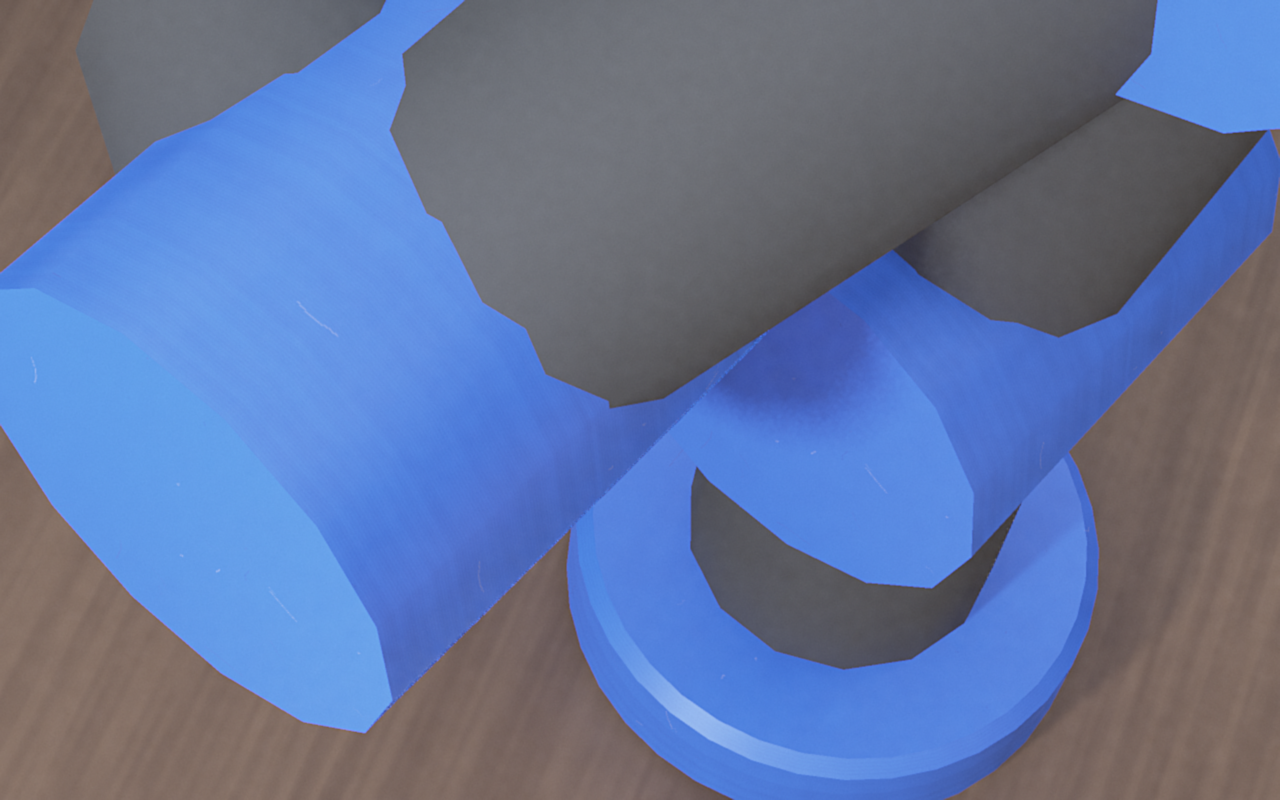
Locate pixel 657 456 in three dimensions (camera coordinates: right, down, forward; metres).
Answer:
(0.005, 0.015, 0.882)

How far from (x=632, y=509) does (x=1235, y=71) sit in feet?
1.14

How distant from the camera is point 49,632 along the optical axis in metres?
0.88

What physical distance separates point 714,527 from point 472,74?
281 millimetres

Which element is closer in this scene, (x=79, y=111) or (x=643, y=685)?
(x=643, y=685)

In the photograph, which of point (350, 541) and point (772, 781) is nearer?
point (350, 541)

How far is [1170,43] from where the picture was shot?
1.830 ft

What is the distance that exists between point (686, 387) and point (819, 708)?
245 mm

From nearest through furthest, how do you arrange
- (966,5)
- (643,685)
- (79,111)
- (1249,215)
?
1. (966,5)
2. (1249,215)
3. (643,685)
4. (79,111)

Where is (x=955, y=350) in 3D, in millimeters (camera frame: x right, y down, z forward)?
(65, -10, 692)

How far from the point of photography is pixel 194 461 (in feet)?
1.91

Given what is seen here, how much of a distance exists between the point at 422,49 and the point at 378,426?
7.2cm

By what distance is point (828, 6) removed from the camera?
1.819 feet

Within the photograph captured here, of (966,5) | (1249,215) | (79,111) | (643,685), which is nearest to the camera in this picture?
(966,5)

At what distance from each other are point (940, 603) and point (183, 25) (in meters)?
0.30

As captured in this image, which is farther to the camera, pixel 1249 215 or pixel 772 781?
pixel 772 781

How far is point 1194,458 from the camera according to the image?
940mm

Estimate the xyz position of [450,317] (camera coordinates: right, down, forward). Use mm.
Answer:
(-32, -14, 579)

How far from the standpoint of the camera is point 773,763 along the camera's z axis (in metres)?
0.85

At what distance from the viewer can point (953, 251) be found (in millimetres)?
679

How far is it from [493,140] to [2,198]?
1.290 ft

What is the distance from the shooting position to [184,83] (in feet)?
2.00

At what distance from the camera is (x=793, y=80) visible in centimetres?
55.9
